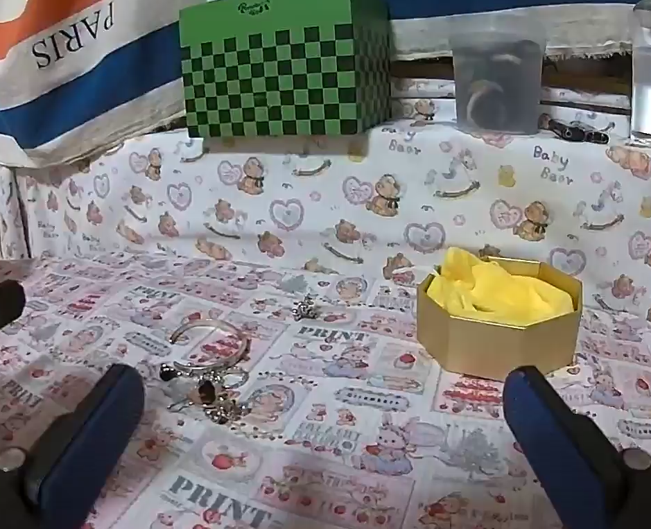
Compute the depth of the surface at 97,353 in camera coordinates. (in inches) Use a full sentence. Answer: The surface at 97,353 has a depth from the camera of 11.3 inches.
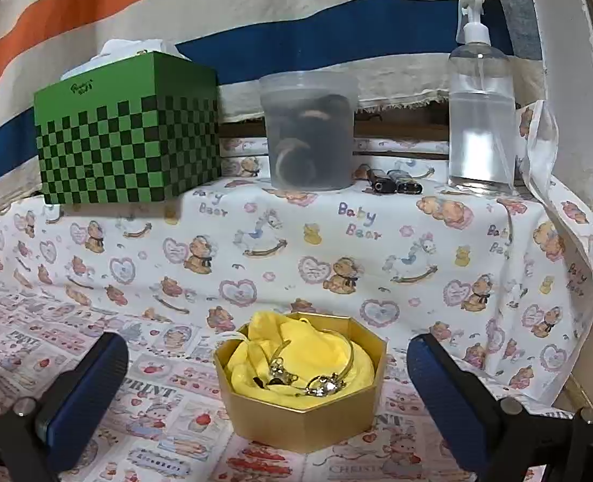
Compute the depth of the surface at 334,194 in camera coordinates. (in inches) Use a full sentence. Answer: The surface at 334,194 has a depth from the camera of 10.7 inches.
